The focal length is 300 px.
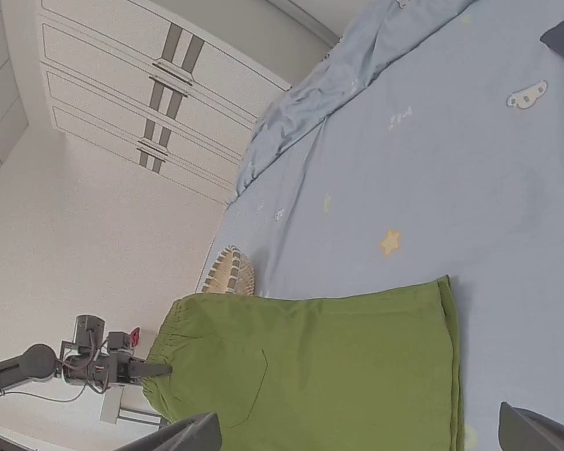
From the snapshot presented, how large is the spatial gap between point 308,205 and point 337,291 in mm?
266

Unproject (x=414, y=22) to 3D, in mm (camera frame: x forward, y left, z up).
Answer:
(533, -250, 435)

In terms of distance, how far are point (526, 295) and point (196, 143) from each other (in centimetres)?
214.7

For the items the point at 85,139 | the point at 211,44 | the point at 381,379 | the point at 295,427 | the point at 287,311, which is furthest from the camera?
the point at 85,139

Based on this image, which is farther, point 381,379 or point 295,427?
point 295,427

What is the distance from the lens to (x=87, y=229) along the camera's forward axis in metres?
2.82

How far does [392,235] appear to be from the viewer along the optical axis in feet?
1.16

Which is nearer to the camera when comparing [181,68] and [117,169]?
[181,68]

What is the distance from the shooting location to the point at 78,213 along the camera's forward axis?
274.5cm

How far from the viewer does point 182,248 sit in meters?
3.01

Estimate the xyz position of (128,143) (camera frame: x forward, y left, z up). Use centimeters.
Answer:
(229.9, 120.8, 64.9)

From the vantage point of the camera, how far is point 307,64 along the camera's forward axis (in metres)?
1.53

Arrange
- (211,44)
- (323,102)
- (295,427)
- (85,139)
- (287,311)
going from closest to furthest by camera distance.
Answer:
(295,427) < (287,311) < (323,102) < (211,44) < (85,139)

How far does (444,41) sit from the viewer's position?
1.515 feet

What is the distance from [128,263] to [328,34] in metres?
2.69

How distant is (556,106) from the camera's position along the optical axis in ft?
0.70

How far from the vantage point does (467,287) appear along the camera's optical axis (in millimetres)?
228

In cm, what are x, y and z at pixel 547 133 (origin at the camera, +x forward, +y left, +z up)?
(21.3, -24.5, 10.0)

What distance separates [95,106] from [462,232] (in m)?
2.42

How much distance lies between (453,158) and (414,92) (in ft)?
0.69

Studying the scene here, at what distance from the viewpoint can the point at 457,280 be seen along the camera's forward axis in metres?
0.24

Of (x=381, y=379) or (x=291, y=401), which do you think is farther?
(x=291, y=401)

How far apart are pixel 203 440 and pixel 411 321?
234 mm
